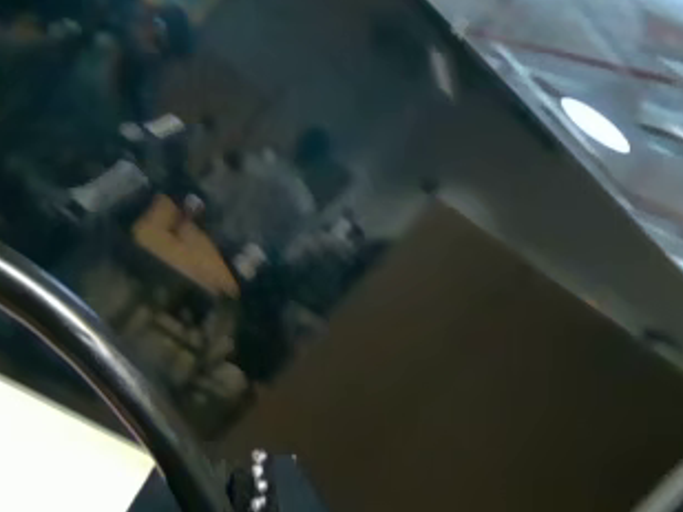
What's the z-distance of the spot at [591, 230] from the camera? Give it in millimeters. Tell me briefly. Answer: From where the picture was taken, the spot at [591, 230] is about 802 mm away.
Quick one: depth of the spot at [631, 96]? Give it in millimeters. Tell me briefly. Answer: Measured from the camera, the spot at [631, 96] is 3452 mm away.
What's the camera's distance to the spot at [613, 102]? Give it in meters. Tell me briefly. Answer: The z-distance from the camera to the spot at [613, 102] is 3.546 m.
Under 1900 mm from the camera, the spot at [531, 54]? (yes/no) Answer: no
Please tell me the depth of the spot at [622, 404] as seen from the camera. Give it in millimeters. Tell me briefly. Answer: The depth of the spot at [622, 404] is 898 mm.
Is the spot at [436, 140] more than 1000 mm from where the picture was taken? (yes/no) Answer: no
